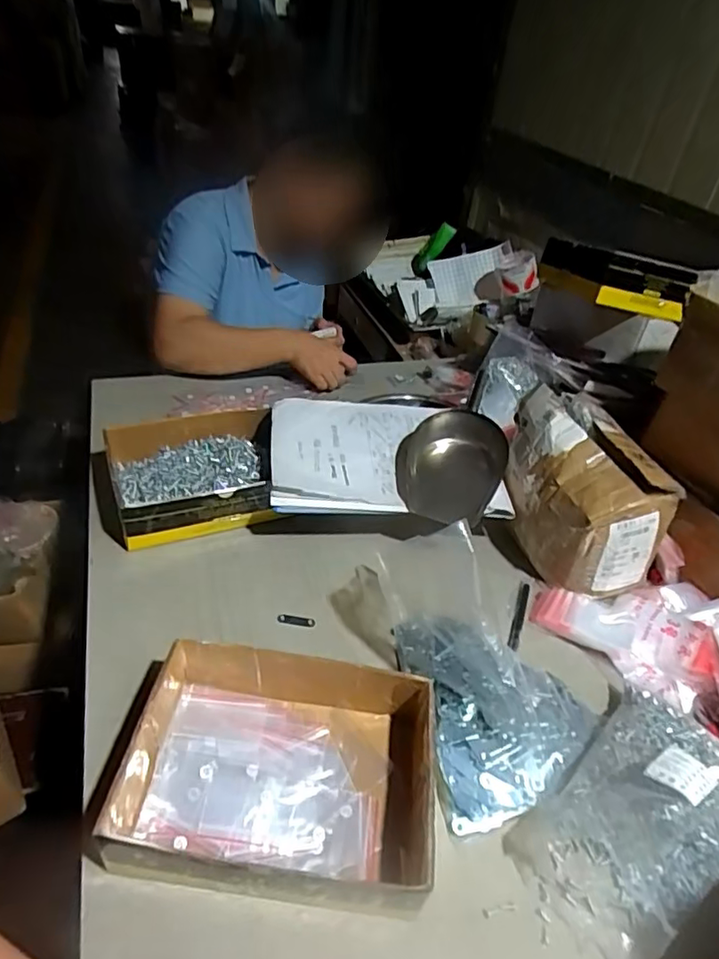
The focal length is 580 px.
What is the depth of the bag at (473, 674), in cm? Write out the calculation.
Opposite edges: (447, 528), (533, 808)
Real size ~ 32.1 cm
Apparent size = sqrt((533 - 447)**2 + (808 - 528)**2) = 293 px
Distance = focal length * real size / apparent size = 580 * 32.1 / 293 = 63.5 cm
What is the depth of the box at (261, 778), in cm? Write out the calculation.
Opposite edges: (90, 803), (434, 858)
Real size ~ 30.5 cm
Apparent size = sqrt((434 - 90)**2 + (858 - 803)**2) = 348 px
Distance = focal length * real size / apparent size = 580 * 30.5 / 348 = 50.8 cm
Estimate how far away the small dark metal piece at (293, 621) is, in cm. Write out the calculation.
Opposite edges: (277, 618), (315, 624)
Real size ~ 4.5 cm
Apparent size = sqrt((315 - 277)**2 + (624 - 618)**2) = 38 px
Distance = focal length * real size / apparent size = 580 * 4.5 / 38 = 68.7 cm
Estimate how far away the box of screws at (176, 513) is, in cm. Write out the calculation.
Opposite edges: (98, 514), (267, 486)
Real size ~ 23.6 cm
Apparent size = sqrt((267 - 98)**2 + (514 - 486)**2) = 171 px
Distance = focal length * real size / apparent size = 580 * 23.6 / 171 = 80.0 cm
